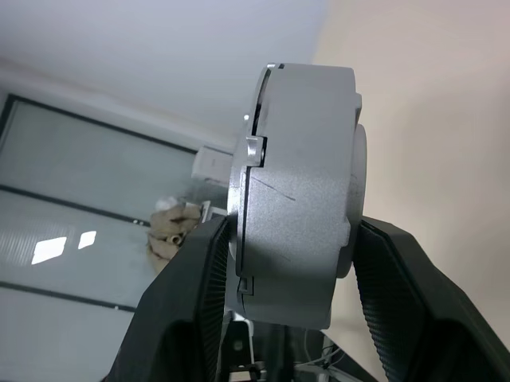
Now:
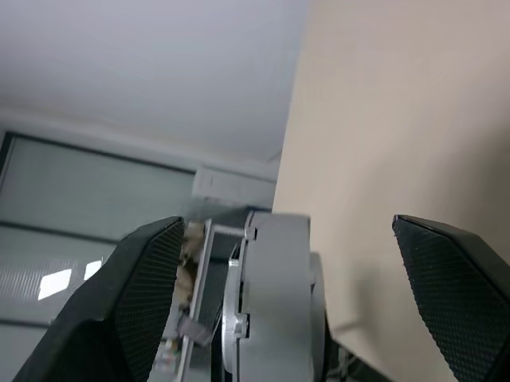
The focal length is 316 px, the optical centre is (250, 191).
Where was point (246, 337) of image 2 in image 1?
moved
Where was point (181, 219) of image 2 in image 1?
on the gripper
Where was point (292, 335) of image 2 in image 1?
moved
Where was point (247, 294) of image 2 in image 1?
moved
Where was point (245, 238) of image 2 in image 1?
moved
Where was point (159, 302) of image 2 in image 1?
on the gripper
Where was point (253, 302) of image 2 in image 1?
moved
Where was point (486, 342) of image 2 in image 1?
on the gripper
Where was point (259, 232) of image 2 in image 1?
moved
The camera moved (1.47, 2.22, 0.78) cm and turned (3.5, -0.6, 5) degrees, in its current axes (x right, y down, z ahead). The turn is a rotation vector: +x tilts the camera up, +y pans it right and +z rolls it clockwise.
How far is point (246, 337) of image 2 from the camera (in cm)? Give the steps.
Match in image 1: it moved, so can't triangulate
Depth by eye ~ 10.5 cm
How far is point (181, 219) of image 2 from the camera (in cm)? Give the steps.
Match in image 1: it moves with the camera, so can't triangulate
Depth by eye ~ 9.9 cm
